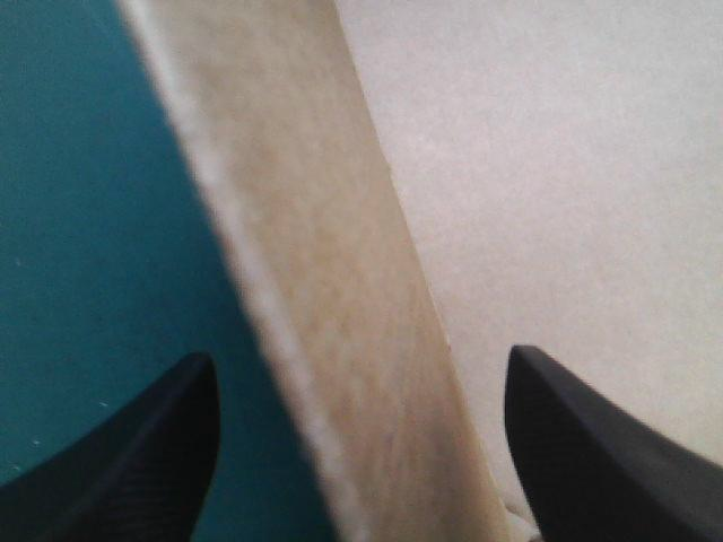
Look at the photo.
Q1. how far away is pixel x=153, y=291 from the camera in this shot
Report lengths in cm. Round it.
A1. 18 cm

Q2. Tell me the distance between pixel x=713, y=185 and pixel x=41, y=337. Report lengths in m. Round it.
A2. 0.21 m

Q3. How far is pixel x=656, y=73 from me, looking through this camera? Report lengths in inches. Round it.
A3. 6 in

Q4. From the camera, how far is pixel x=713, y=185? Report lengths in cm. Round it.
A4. 16 cm

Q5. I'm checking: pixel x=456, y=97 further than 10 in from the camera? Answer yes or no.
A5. No

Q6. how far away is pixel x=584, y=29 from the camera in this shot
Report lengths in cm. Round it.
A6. 15 cm

